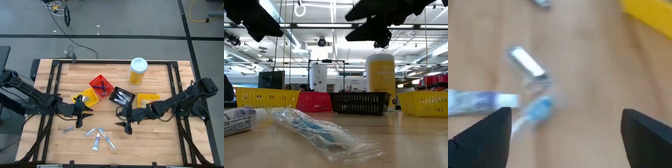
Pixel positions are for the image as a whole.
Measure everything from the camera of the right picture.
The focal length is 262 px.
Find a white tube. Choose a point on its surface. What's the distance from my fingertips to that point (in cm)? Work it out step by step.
Where the fingertips would meet: at (572, 117), depth ~ 10.9 cm
White tube: at (477, 100), depth ~ 29.2 cm
Ahead = object depth - fingertip depth = 29.2 - 10.9 = 18.3 cm
Right of the fingertips ~ -8.9 cm
Down from the fingertips ~ 1.3 cm
Distance = sqrt(ahead**2 + right**2 + down**2) = sqrt(18.3**2 + (-8.9)**2 + 1.3**2) = 20.4 cm
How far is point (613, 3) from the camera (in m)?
0.377
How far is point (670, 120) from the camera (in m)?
0.257
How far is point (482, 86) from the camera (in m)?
0.330
